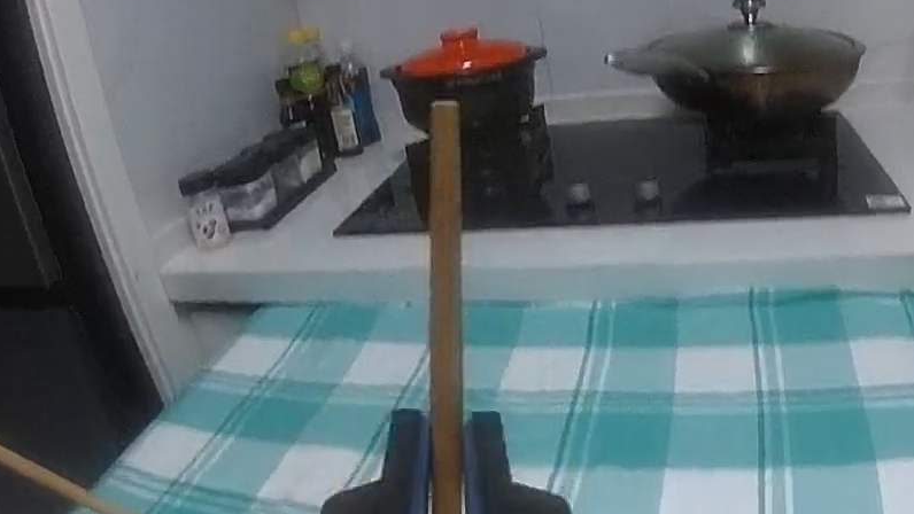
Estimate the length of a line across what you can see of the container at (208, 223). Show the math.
Actual span ≈ 11.5 cm
Edge pixels: (195, 171), (214, 248)
Span in the image = √((214 - 195)² + (248 - 171)²) = 79 px
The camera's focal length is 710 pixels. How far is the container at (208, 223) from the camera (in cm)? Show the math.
Distance = focal length · actual span / span in the image = 710 · 11.5 / 79 = 103.4 cm
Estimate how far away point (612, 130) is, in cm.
114.9
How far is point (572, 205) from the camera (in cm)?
89.2
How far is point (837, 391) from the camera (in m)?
0.552
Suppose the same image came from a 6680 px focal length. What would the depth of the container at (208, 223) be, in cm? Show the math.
Distance = focal length · actual span / span in the image = 6680 · 11.5 / 79 = 972.4 cm
